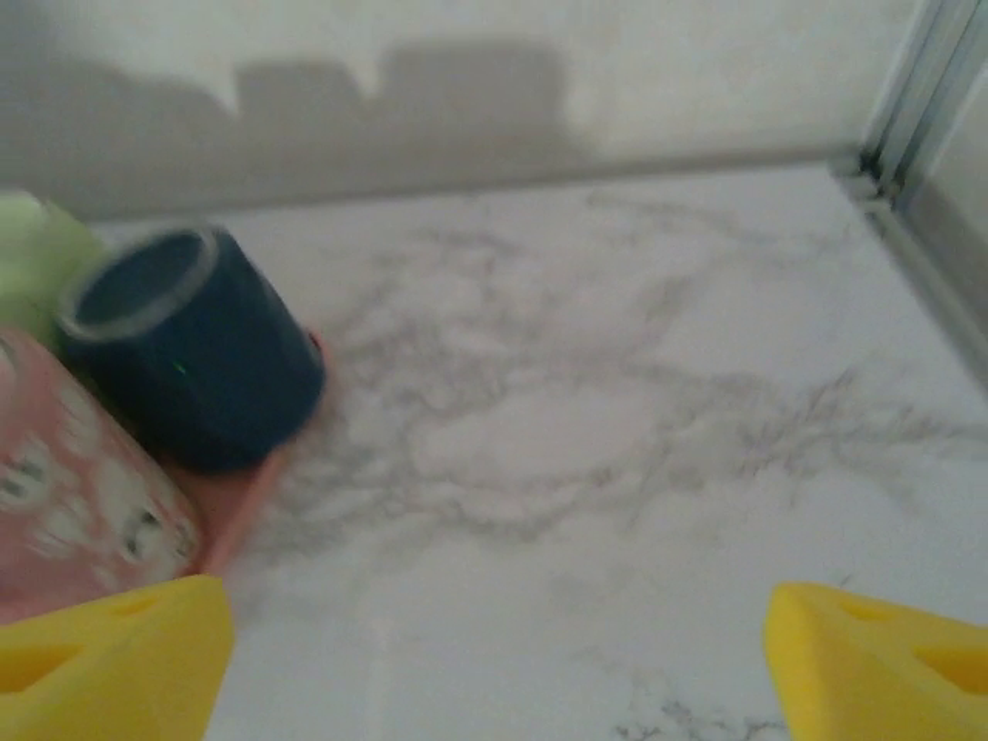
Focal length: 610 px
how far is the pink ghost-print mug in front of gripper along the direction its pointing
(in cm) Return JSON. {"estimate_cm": 9.4}
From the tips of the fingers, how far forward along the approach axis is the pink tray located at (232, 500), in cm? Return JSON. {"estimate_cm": 16.3}
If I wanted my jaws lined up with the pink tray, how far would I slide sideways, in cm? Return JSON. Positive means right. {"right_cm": -12.5}
